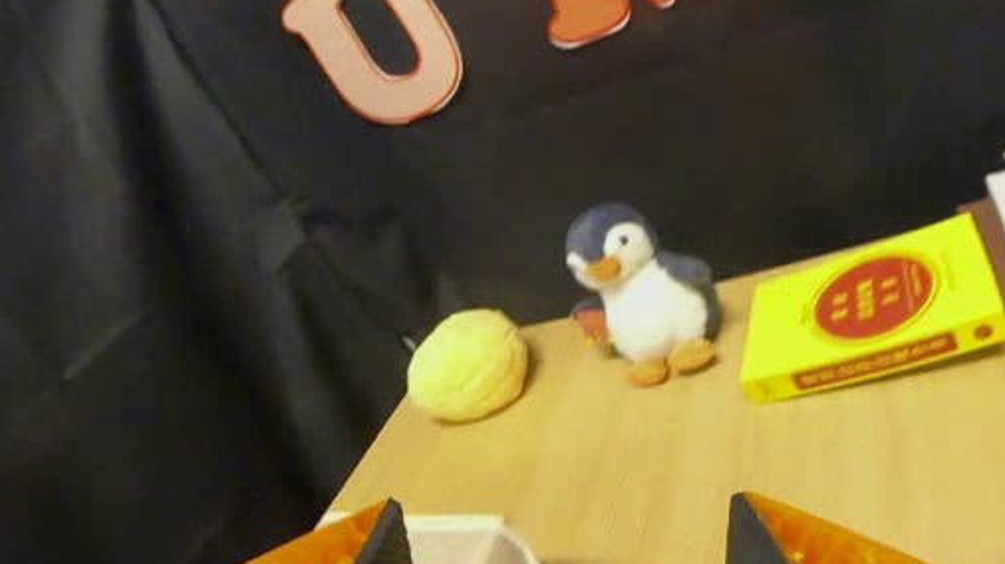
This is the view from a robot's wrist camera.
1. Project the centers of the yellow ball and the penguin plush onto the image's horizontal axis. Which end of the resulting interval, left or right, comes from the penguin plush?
right
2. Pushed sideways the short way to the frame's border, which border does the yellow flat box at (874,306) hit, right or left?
right
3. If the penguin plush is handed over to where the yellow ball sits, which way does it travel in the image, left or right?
left
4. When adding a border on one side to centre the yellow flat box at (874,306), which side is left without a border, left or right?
left
